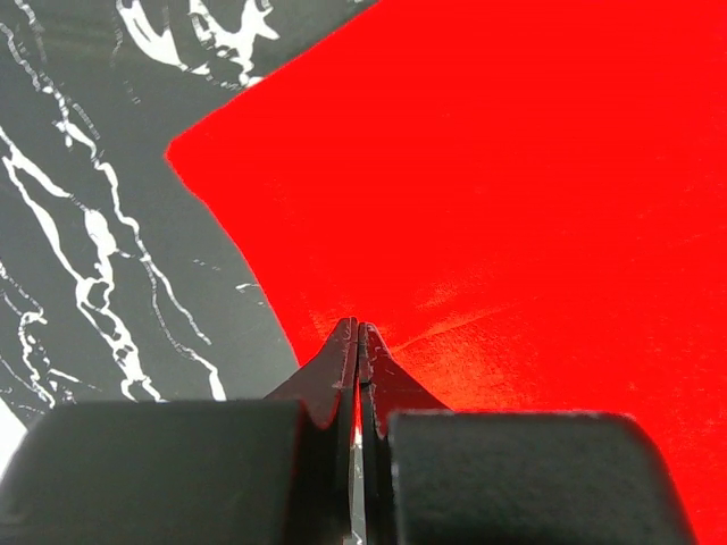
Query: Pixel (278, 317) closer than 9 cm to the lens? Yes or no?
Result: no
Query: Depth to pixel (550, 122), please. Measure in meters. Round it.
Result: 0.14 m
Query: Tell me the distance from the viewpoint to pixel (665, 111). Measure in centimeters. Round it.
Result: 13 cm
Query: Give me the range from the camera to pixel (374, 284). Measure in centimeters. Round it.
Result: 18 cm
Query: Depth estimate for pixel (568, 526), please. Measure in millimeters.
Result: 29 mm
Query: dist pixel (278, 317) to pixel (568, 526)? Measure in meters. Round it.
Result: 0.17 m
